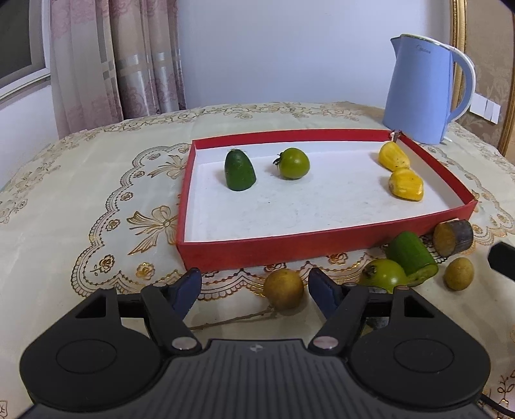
Query: Any idea how far the dark green oval fruit at (240, 176) is from the kettle at (417, 108)?
Result: 410 millimeters
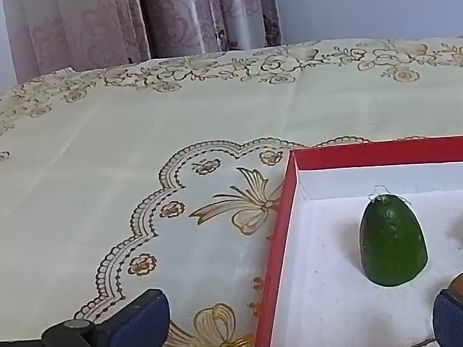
Query: Any idea how far the red-rimmed white tray at (322, 308) is from the dark green fruit at (393, 251)?
Result: 43 millimeters
